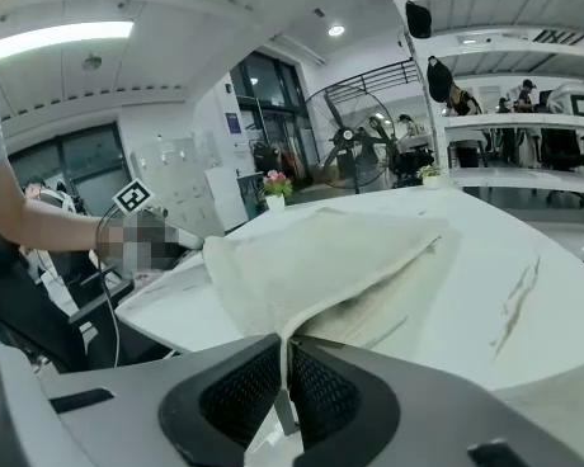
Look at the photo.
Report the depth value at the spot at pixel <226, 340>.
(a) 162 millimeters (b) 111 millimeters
a

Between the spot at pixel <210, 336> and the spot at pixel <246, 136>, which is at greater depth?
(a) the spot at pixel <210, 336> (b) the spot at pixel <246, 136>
b

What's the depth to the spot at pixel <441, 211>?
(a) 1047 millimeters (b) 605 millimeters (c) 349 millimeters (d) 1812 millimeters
c

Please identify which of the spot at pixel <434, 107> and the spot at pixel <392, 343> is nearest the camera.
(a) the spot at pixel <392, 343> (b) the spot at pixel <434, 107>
a

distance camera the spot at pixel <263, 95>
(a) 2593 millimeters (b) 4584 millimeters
b

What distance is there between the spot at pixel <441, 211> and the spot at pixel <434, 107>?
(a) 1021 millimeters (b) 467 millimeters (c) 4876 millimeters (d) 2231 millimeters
a

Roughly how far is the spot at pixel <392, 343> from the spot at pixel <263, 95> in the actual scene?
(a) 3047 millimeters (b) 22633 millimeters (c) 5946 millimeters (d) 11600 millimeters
c

